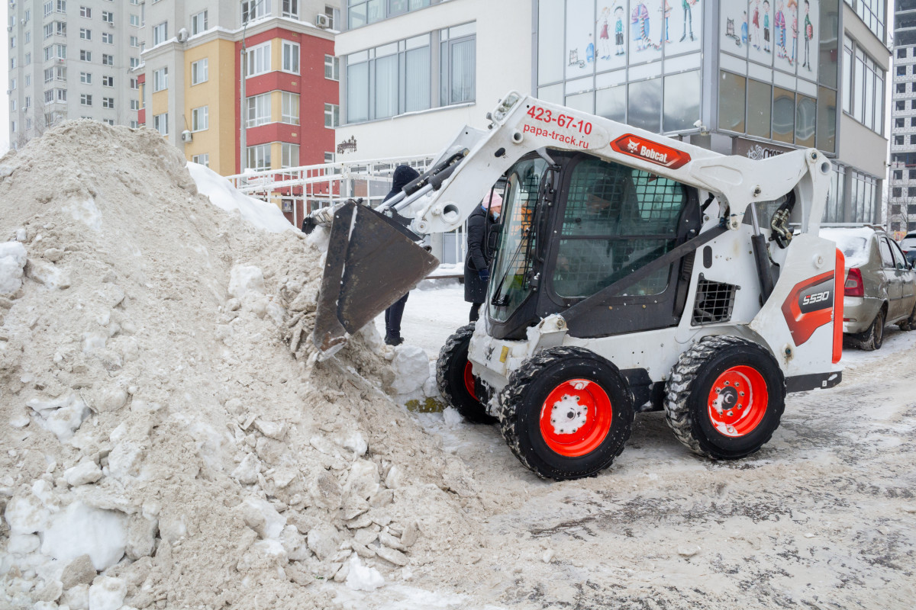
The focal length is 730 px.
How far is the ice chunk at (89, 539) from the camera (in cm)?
314.6
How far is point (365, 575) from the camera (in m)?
3.400
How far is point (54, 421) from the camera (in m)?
3.508
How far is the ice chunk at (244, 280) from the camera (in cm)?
499.2
